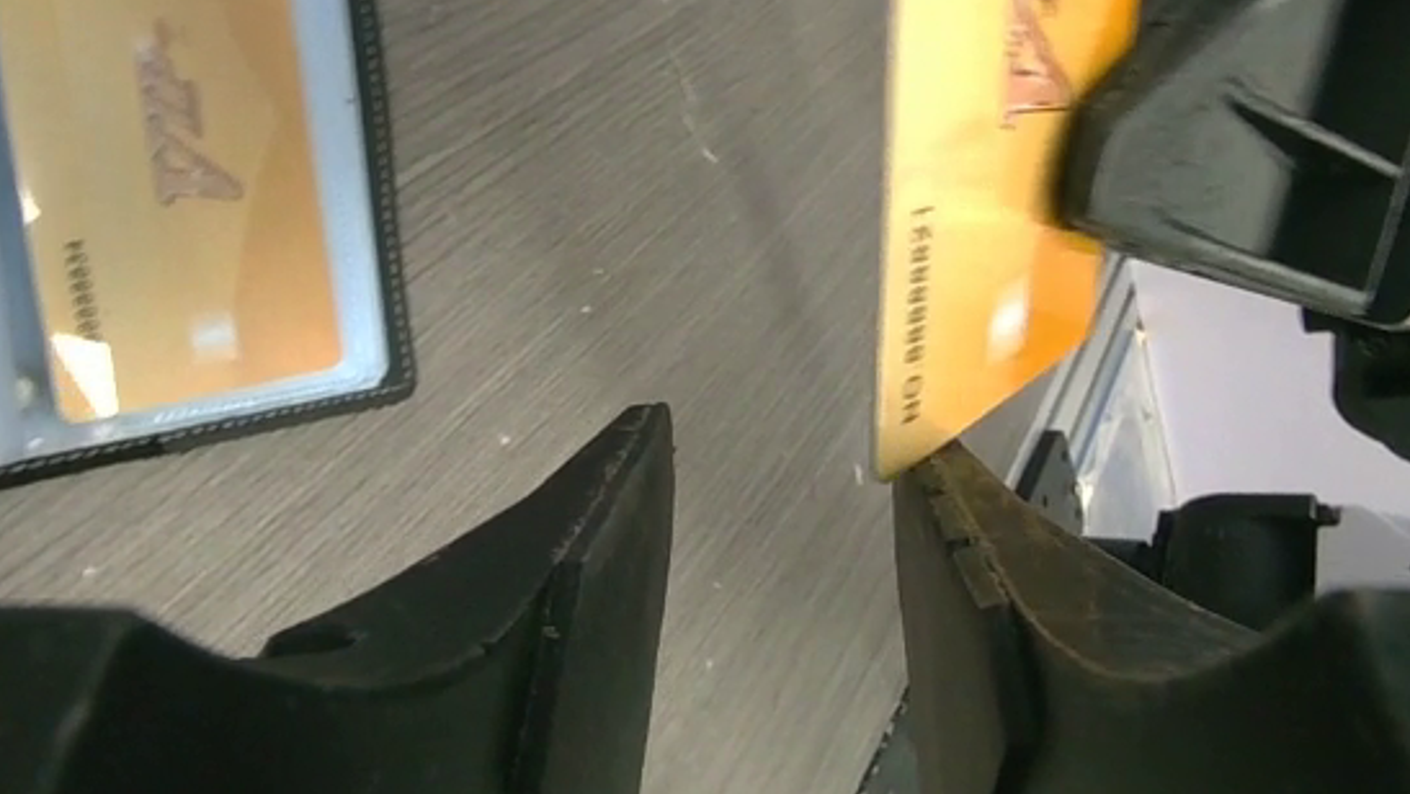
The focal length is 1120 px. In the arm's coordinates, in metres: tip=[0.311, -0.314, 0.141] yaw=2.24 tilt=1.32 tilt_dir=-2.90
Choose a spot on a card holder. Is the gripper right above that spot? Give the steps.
Card holder: at (55, 248)
Spot straight below the gripper: (229, 455)
Gap right in the picture ≈ -0.041 m
Gap up in the picture ≈ 0.031 m
Picture right, in the arm's axes = (cos(yaw), sin(yaw)) = (cos(2.24), sin(2.24)) = (-0.620, 0.784)
Picture up, in the arm's axes = (-sin(yaw), cos(yaw)) = (-0.784, -0.620)
Move = gap right × picture right + gap up × picture up = -0.041 × (-0.620, 0.784) + 0.031 × (-0.784, -0.620) = (0.001, -0.051) m
Target = tip + move = (0.311, -0.314) + (0.001, -0.051) = (0.312, -0.365) m
Length of the move = √(0.001² + (-0.051)²) = 0.051 m
Lined up (within 0.02 m)? 0.051 ≥ 0.02, so no
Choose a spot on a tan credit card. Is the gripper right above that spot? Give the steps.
Tan credit card: at (140, 11)
Spot straight below the gripper: (229, 455)
Gap right in the picture ≈ -0.033 m
Gap up in the picture ≈ 0.074 m
Picture right, in the arm's axes = (cos(yaw), sin(yaw)) = (cos(2.24), sin(2.24)) = (-0.620, 0.784)
Picture up, in the arm's axes = (-sin(yaw), cos(yaw)) = (-0.784, -0.620)
Move = gap right × picture right + gap up × picture up = -0.033 × (-0.620, 0.784) + 0.074 × (-0.784, -0.620) = (-0.038, -0.072) m
Target = tip + move = (0.311, -0.314) + (-0.038, -0.072) = (0.273, -0.386) m
Length of the move = √((-0.038)² + (-0.072)²) = 0.081 m
Lined up (within 0.02 m)? 0.081 ≥ 0.02, so no
